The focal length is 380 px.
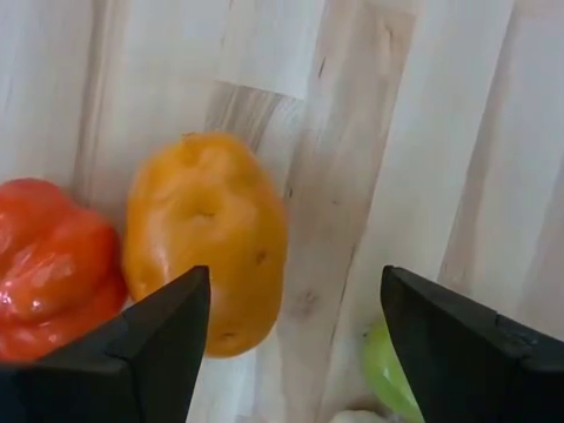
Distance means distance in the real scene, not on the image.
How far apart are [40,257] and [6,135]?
8.2 cm

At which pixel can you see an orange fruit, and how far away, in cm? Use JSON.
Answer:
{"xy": [207, 240], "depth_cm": 13.2}

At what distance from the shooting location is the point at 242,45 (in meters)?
0.174

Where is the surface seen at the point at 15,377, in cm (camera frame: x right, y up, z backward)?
(-2.5, -1.5, -3.4)

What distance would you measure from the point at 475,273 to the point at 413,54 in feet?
0.373

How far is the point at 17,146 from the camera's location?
171 mm

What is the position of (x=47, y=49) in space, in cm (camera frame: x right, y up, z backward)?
(-10.6, 7.3, -16.6)

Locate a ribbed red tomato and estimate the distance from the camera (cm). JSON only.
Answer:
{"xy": [2, 270], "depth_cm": 12.0}

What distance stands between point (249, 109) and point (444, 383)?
0.139 m

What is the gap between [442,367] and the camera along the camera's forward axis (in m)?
0.078

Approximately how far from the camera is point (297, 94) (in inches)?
7.05

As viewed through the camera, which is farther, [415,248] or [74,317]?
[415,248]

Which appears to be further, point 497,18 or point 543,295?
point 543,295

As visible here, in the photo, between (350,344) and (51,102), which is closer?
(51,102)

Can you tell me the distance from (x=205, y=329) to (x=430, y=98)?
0.498 ft

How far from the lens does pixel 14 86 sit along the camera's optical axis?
6.56 inches

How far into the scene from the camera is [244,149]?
0.488 feet

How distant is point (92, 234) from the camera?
14.2 centimetres

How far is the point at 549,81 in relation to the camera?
188 millimetres
